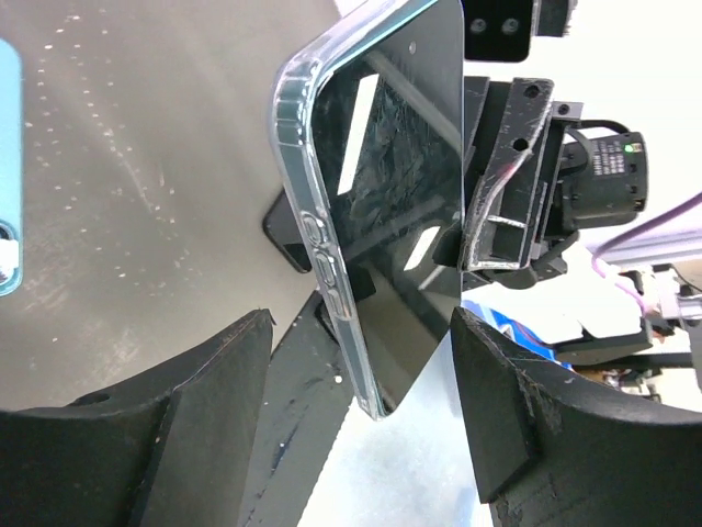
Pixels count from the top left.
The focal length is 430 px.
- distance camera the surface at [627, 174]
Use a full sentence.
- The range from the camera to the surface at [627, 174] is 269 millimetres.
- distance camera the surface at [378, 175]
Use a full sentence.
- The range from the camera to the surface at [378, 175] is 119 millimetres.
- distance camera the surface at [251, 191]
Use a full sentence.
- The range from the camera to the surface at [251, 191] is 388 millimetres.
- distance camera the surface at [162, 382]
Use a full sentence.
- The range from the camera to the surface at [162, 382] is 84 millimetres.
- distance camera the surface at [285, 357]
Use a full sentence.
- The range from the camera to the surface at [285, 357] is 389 millimetres.
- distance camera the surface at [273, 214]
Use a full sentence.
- The range from the camera to the surface at [273, 214] is 400 millimetres.
